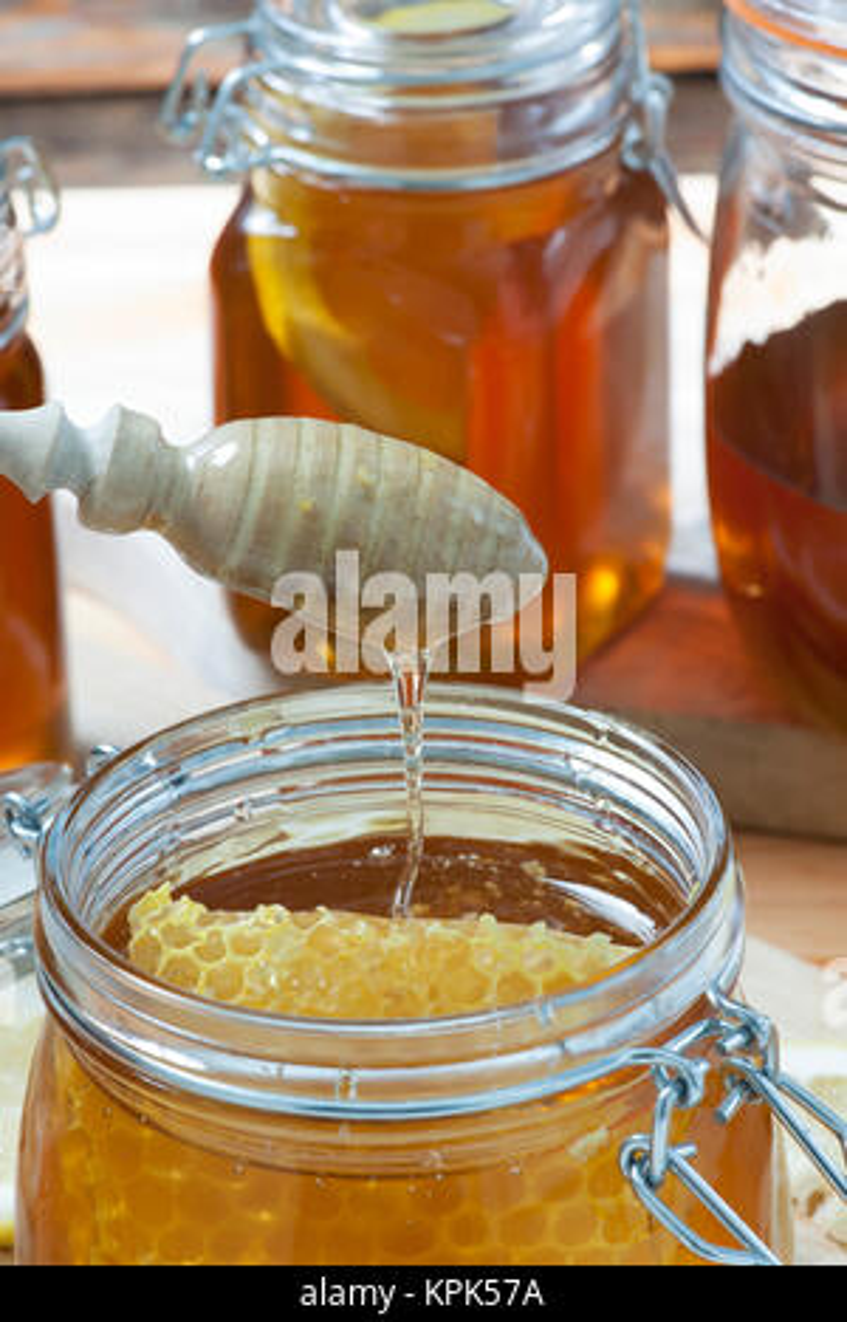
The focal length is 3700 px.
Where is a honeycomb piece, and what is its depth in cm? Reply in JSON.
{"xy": [357, 959], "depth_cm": 49.5}
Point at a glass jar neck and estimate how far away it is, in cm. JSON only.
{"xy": [365, 795], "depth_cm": 53.9}
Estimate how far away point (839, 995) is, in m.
0.629
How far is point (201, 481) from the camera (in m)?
0.484
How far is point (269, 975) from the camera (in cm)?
49.5
